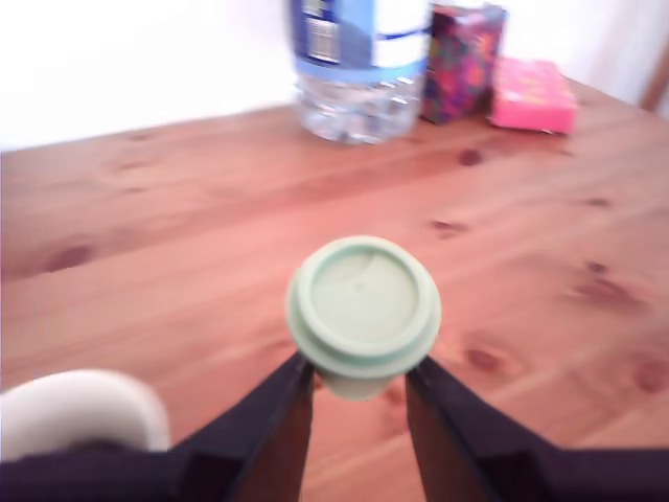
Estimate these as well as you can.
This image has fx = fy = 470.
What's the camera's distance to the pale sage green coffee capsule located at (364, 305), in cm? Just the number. 10.7
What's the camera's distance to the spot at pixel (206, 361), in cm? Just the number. 30.5
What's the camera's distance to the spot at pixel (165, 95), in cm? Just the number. 55.0
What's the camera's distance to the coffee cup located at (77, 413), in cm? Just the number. 20.8
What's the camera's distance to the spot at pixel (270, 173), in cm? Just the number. 49.1
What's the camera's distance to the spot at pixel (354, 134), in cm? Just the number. 53.2
